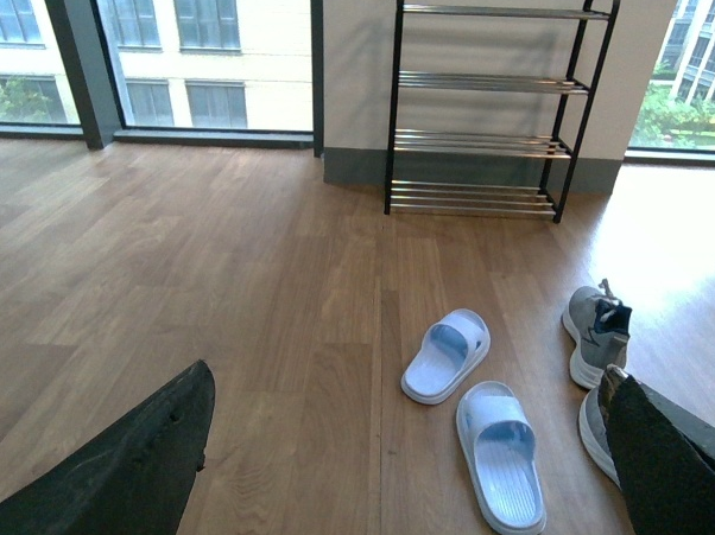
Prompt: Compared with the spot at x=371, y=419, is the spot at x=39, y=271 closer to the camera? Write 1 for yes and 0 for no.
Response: 0

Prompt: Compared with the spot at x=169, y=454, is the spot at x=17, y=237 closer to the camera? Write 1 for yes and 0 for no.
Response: 0

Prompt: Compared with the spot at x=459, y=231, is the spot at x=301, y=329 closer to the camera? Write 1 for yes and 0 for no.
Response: 1

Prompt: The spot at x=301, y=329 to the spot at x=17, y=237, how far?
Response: 87.8 cm

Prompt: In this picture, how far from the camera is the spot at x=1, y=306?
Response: 97.5 cm

